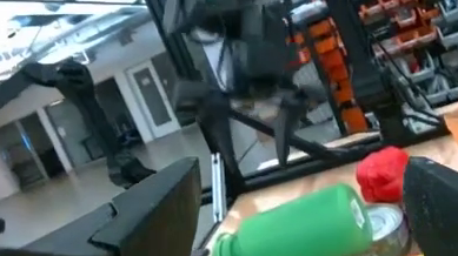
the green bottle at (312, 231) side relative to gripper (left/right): right
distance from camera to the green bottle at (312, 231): 0.383 m
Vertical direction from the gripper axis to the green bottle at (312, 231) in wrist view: down
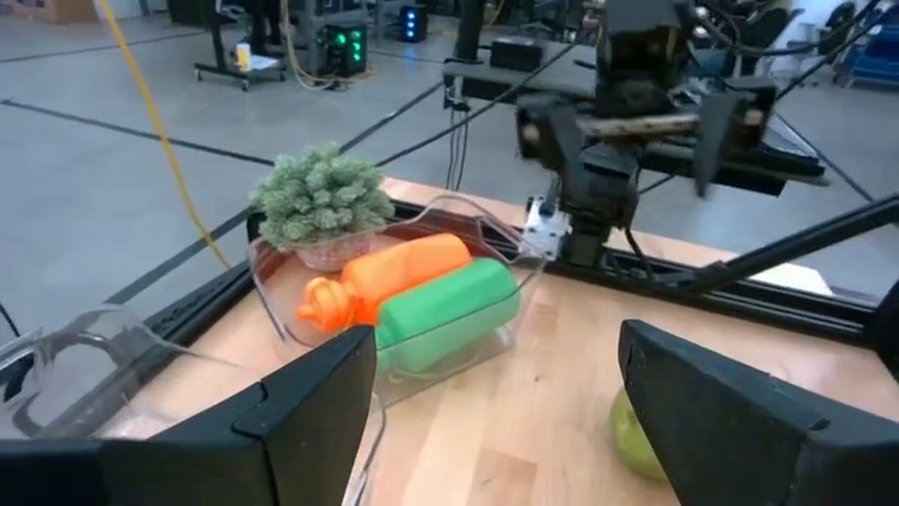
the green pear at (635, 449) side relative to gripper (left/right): right
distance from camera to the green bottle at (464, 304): 0.428 m
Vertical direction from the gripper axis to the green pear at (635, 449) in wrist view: down
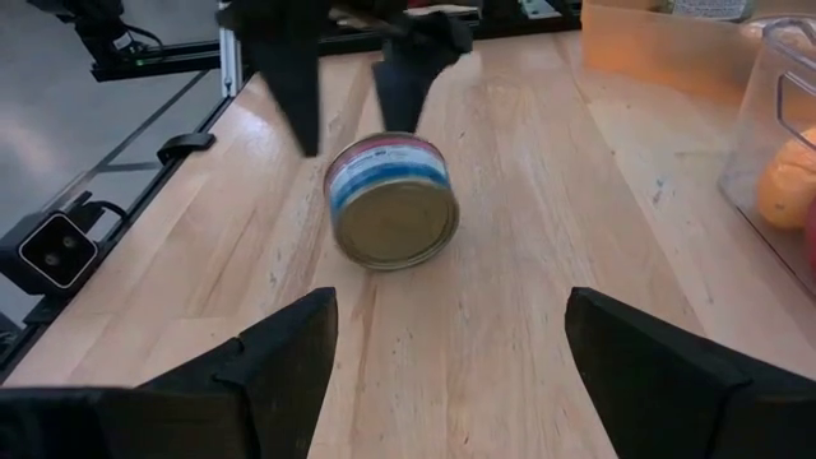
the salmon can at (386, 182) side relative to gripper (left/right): left
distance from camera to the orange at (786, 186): 0.241 m
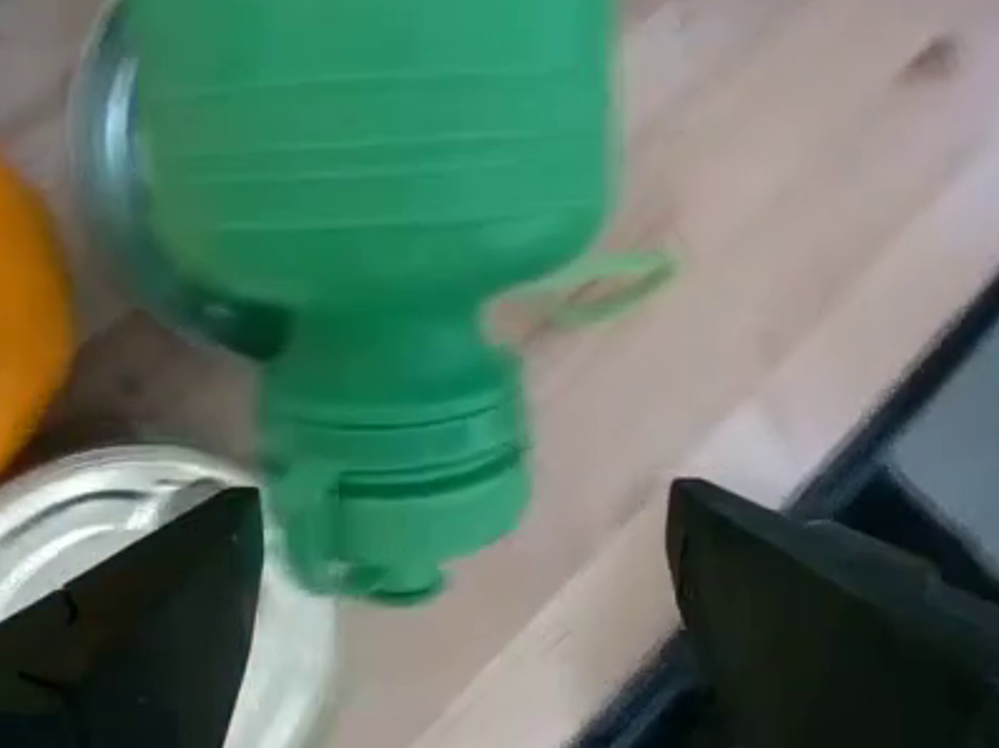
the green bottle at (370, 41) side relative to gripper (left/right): left
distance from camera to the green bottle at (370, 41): 0.089 m
